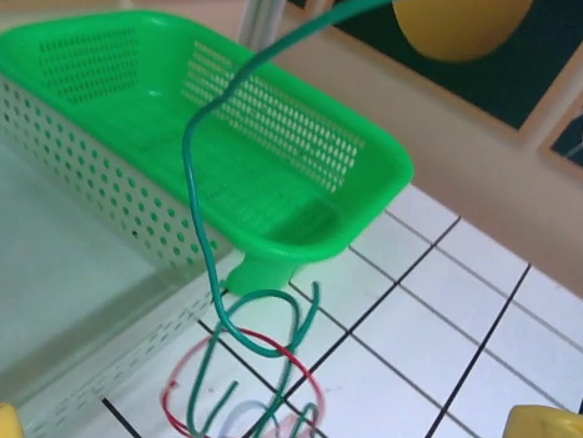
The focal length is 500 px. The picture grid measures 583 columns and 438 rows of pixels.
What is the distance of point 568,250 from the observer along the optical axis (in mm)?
652

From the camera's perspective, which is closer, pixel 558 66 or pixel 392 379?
pixel 392 379

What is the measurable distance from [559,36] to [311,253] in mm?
434

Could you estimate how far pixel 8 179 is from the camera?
1.433 feet

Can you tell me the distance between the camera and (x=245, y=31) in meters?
0.789

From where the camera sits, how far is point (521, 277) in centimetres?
59.7

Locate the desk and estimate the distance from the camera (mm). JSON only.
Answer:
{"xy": [458, 358], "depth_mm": 460}

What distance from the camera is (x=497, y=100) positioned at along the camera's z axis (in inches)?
25.36

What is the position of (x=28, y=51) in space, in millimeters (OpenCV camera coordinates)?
(-253, -161, 464)

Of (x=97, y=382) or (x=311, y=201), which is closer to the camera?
(x=97, y=382)

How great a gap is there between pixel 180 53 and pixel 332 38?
9.67 inches

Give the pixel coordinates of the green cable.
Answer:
[187,171]

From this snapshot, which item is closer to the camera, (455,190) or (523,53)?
(523,53)

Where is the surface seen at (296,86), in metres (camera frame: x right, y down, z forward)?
(0.005, -0.146, 0.558)

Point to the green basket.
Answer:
(333,216)

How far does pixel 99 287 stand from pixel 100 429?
4.64 inches

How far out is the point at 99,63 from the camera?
1.798 ft

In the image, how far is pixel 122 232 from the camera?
0.419 metres

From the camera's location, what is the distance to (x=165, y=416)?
1.066 ft

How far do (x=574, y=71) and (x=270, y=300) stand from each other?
1.444 feet
